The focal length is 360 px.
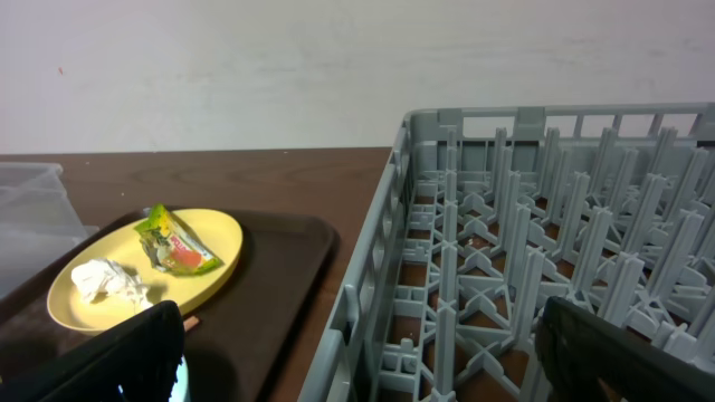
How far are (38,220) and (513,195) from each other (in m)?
0.484

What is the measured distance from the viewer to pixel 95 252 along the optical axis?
15.77 inches

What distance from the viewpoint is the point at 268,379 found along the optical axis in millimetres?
267

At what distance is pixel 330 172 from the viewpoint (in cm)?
55.2

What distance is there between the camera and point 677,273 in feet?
0.864

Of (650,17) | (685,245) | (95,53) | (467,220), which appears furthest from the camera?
(95,53)

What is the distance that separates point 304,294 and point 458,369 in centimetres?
14.4

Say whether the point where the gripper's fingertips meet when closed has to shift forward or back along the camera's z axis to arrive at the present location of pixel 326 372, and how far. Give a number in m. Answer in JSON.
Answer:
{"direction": "forward", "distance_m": 0.067}

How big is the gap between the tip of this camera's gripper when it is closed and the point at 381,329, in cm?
18.3

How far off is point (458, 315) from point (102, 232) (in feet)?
1.408

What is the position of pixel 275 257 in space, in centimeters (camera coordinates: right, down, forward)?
(-8.5, 6.2, 39.0)

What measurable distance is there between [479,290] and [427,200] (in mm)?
162

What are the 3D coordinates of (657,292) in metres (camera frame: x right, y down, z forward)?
(0.232, 0.071, 0.274)

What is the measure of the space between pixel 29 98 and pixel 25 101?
0.047 ft

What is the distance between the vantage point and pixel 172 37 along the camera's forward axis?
0.582m

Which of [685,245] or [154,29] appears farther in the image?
[154,29]

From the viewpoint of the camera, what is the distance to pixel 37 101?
0.701 meters

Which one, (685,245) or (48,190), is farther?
(48,190)

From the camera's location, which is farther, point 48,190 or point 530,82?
point 530,82

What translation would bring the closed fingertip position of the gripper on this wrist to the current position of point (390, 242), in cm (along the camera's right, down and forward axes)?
(3.0, 0.1, 20.6)

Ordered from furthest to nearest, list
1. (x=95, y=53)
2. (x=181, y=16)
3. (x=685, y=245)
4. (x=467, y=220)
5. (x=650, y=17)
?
(x=95, y=53)
(x=181, y=16)
(x=650, y=17)
(x=467, y=220)
(x=685, y=245)

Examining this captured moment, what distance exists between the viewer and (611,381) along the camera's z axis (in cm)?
7.0

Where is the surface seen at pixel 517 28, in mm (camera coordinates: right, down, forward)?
(225, -235, 494)

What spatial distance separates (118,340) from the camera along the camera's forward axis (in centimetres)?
7.2

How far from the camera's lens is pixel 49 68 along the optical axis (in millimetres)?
658

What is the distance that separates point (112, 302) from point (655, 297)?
1.552 ft

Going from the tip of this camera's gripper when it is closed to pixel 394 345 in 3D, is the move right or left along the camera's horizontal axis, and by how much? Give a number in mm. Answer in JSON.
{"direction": "right", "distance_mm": 30}
